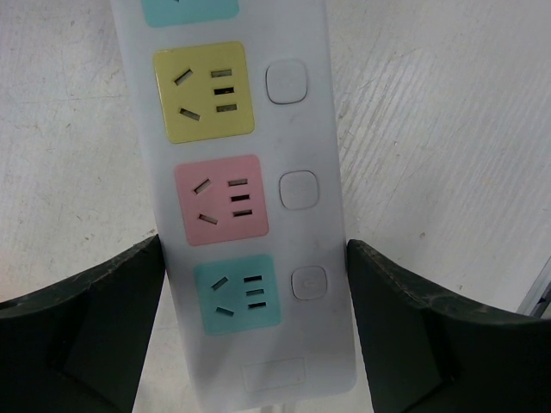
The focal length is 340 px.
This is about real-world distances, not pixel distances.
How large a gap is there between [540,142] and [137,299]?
195mm

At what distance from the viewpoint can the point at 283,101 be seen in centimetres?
12.8

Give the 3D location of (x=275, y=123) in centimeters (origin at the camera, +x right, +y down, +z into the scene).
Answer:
(0.2, -3.3, 13.0)

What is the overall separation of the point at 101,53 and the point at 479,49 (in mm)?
174

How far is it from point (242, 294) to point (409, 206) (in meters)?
0.095

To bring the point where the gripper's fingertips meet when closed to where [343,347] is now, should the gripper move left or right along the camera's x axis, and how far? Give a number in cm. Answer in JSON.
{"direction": "right", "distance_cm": 3.9}

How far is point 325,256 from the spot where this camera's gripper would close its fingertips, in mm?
30

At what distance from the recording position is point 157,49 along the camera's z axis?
0.123 m

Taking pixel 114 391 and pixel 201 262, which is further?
pixel 201 262

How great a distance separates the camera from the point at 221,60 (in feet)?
0.406

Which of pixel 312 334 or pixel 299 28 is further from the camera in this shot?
pixel 312 334

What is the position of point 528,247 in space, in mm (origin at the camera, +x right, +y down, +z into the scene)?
(137, 20, 177)

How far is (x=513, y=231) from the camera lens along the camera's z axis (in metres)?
0.175

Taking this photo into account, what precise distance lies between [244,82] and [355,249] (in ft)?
0.254

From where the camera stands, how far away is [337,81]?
157 mm

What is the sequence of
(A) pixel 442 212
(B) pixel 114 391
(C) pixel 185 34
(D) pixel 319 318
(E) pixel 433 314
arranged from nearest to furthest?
(E) pixel 433 314, (B) pixel 114 391, (C) pixel 185 34, (D) pixel 319 318, (A) pixel 442 212

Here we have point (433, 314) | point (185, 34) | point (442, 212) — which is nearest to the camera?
point (433, 314)

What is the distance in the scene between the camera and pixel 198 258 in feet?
0.455

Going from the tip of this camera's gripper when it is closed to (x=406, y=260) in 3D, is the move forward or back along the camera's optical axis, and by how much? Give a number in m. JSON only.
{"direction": "forward", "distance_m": 0.029}

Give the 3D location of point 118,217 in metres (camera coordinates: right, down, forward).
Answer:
(-0.077, 0.004, 0.172)

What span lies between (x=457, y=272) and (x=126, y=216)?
177 mm

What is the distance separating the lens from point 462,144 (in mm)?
164

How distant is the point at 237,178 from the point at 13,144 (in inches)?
4.66

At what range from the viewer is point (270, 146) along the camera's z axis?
132mm

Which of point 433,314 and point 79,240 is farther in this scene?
point 79,240

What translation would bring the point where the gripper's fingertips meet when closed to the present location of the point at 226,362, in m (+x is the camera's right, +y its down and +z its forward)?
(-0.013, 0.051, 0.000)

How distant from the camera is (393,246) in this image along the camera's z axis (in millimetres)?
176
